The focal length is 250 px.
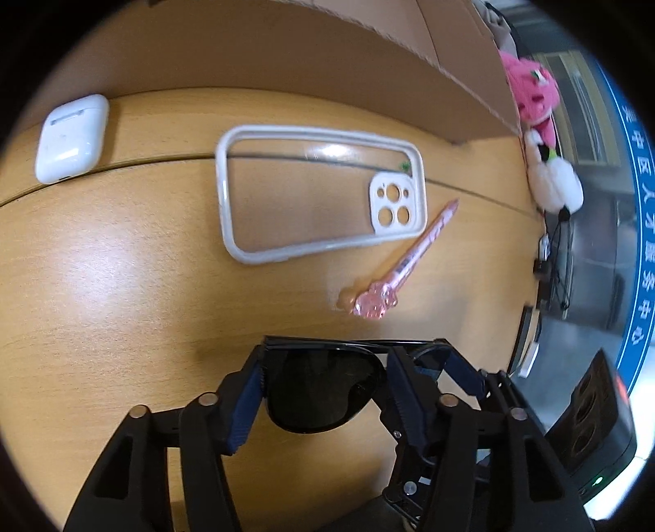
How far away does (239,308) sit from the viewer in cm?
12.7

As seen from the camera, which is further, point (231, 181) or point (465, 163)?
point (465, 163)

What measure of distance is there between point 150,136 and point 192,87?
0.035m

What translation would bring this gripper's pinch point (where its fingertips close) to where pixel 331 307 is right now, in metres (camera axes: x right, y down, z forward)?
(0.002, -0.019, 0.027)

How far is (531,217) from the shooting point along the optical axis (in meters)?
0.396

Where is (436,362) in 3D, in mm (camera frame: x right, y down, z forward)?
(72, 55, 152)

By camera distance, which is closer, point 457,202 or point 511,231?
point 457,202

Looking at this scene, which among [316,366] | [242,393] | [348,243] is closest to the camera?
[242,393]

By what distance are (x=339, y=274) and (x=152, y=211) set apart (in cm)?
11.3

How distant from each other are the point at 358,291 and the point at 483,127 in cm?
17.1

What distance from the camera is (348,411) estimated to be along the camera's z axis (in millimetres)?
116

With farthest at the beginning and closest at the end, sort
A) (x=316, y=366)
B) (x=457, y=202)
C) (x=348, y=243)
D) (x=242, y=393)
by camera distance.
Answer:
(x=457, y=202), (x=348, y=243), (x=316, y=366), (x=242, y=393)

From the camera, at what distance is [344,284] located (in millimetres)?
160

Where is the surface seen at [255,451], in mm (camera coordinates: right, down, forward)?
(-51, 120, 143)

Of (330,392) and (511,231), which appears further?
(511,231)

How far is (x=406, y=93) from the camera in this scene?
0.115 meters

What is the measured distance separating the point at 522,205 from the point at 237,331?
19.72 inches

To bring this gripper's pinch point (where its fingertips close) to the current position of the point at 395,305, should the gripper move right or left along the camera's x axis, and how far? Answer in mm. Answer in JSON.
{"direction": "right", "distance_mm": 52}

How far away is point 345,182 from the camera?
5.89 inches

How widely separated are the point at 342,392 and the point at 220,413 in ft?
0.204

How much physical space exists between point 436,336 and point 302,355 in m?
0.173

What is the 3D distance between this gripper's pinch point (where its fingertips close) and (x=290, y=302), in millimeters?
33

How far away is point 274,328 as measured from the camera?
140 mm

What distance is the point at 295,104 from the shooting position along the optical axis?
12.3 centimetres

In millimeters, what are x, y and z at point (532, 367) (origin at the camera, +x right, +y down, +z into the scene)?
(621, 262, 543)

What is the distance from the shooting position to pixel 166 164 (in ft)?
0.311

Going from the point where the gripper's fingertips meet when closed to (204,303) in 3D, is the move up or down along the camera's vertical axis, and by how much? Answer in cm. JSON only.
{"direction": "up", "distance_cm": 2.3}
